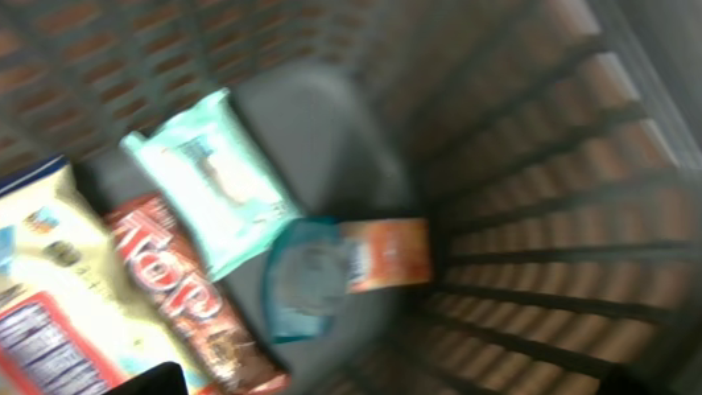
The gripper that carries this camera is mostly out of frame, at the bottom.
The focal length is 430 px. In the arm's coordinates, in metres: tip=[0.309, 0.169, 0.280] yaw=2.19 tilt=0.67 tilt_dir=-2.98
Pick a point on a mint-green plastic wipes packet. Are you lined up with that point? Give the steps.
Mint-green plastic wipes packet: pixel (199, 157)
Where the gripper would land if lowered vertically: (278, 321)
Offset right in the picture ≈ -0.062 m
Offset up in the picture ≈ 0.117 m
Picture right, in the arm's axes = (cos(yaw), sin(yaw)) = (cos(2.19), sin(2.19)) = (-0.580, 0.814)
Picture up, in the arm's axes = (-sin(yaw), cos(yaw)) = (-0.814, -0.580)
Move = offset right · picture right + offset up · picture up = -0.062 · (-0.580, 0.814) + 0.117 · (-0.814, -0.580) = (-0.059, -0.118) m
New position = tip + move = (0.309, 0.169) + (-0.059, -0.118) = (0.250, 0.051) m
Distance to move = √((-0.059)² + (-0.118)²) = 0.132 m
Lined up (within 0.02 m)? 0.132 ≥ 0.02, so no
